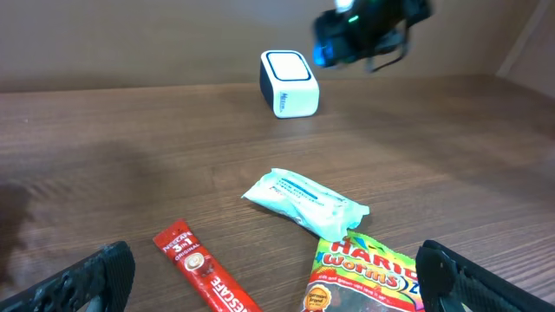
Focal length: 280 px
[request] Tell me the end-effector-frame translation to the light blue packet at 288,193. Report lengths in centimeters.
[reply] 1.2 to the right, 10.8 down, 20.0 forward
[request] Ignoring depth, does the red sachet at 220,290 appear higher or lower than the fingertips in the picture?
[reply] Lower.
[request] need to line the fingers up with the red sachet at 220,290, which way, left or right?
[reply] left
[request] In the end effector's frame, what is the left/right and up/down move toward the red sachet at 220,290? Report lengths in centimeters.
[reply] 4.8 to the left, 13.6 down
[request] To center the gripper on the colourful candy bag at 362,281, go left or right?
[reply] right
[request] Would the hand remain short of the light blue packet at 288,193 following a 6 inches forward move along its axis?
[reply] Yep.
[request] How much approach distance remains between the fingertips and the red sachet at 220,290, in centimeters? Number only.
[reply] 9.3
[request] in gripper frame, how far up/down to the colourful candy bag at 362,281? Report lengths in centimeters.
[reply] 12.9 down
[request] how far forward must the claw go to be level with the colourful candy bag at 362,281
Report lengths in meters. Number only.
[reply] 0.098
